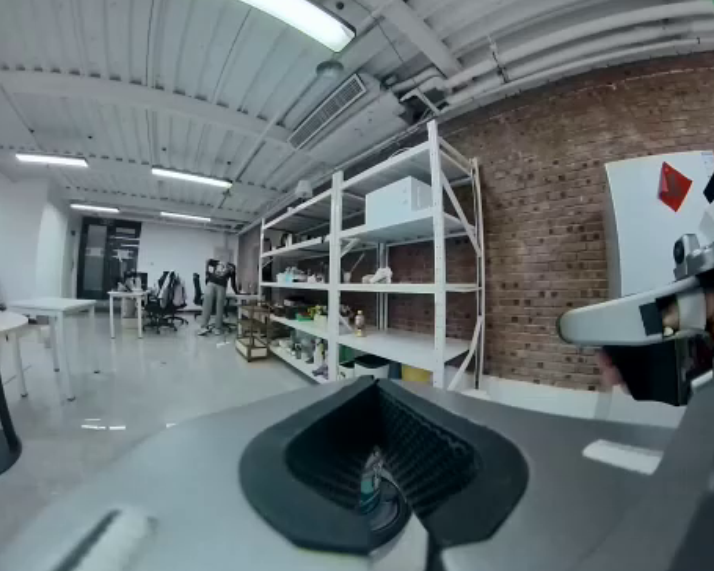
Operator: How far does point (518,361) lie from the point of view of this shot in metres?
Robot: roughly 1.43 metres
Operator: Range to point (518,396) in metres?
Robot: roughly 1.39 metres
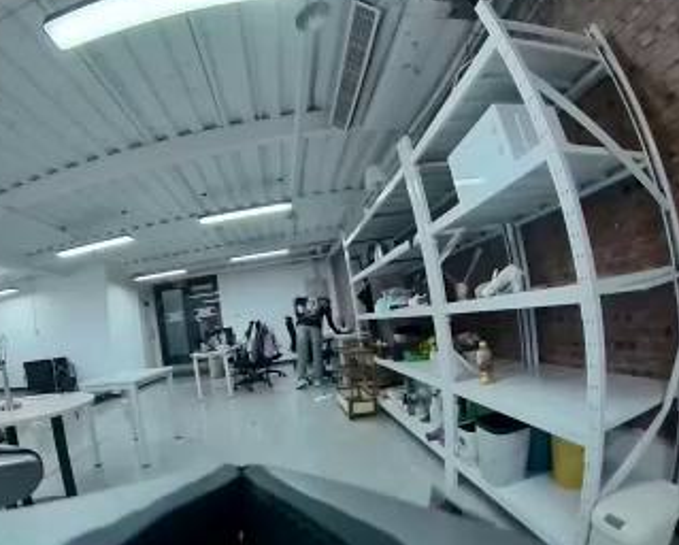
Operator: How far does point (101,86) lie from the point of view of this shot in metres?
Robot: roughly 1.74 metres
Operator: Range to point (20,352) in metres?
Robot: roughly 3.75 metres
